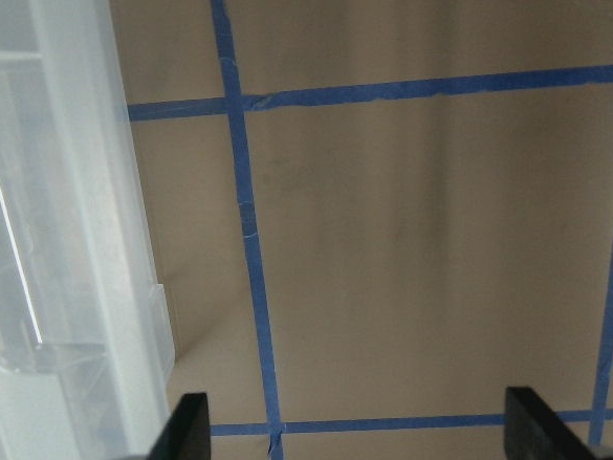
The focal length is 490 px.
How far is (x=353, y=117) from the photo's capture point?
29.2 cm

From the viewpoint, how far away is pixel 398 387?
0.35 metres

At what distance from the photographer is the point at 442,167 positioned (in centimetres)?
29.9

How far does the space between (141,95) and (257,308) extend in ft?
0.51

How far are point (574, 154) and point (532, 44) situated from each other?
71mm

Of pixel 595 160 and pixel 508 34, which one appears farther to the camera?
pixel 595 160

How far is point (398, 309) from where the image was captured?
1.094 feet

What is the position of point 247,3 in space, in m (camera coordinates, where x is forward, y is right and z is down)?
(0.274, -0.033, -0.128)

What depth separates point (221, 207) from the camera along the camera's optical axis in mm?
316

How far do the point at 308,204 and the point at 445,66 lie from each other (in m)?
0.12

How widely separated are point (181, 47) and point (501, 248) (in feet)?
0.77

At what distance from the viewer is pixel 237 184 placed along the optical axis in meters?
0.31

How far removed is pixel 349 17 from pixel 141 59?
0.12 meters

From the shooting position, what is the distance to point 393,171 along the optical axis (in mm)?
302

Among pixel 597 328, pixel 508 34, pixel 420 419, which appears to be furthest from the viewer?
pixel 420 419

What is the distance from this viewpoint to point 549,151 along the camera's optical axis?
0.29 m

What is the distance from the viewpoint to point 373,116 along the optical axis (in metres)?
0.29

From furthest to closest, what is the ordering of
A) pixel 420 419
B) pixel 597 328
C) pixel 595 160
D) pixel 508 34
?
1. pixel 420 419
2. pixel 597 328
3. pixel 595 160
4. pixel 508 34

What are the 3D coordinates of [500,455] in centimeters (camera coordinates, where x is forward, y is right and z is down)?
(37.0, 14.8, 17.2)

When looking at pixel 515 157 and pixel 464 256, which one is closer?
pixel 515 157

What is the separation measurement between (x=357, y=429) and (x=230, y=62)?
0.28 m

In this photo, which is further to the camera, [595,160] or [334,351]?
[334,351]

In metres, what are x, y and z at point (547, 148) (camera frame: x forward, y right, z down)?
(0.292, 0.146, -0.050)
